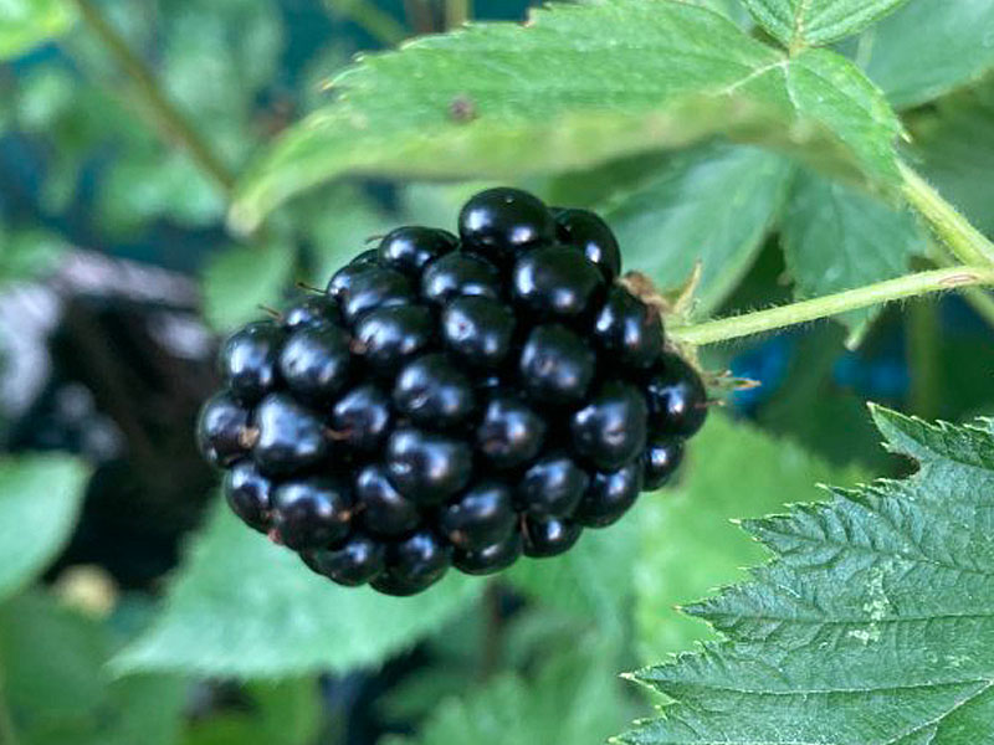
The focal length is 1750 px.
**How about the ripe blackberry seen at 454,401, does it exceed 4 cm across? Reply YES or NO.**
NO

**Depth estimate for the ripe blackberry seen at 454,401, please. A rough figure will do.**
Roughly 10 cm.

